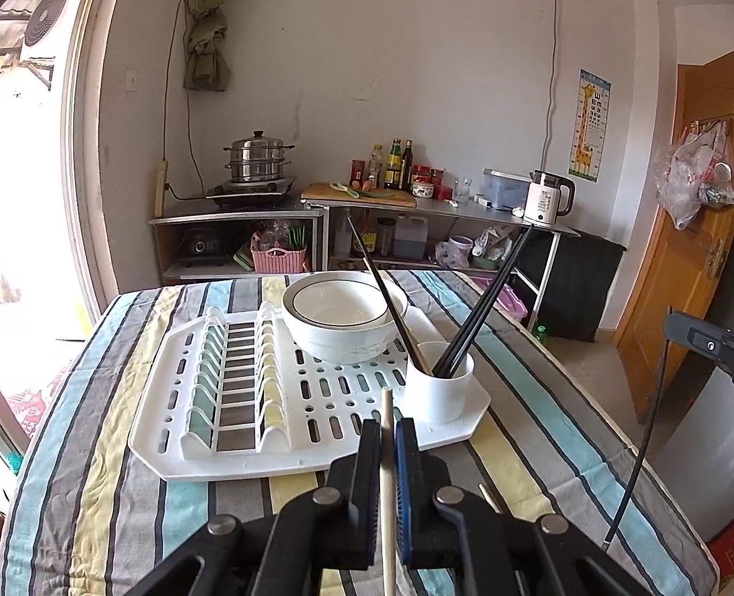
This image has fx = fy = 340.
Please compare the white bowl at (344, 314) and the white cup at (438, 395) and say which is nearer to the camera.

the white cup

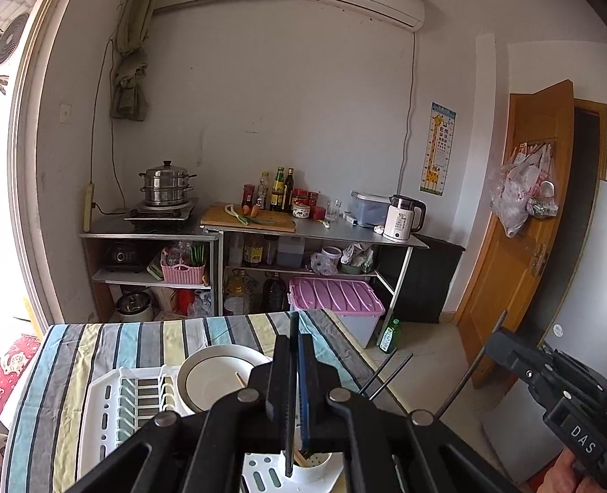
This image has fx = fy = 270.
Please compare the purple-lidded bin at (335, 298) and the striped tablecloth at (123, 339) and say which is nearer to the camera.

the striped tablecloth

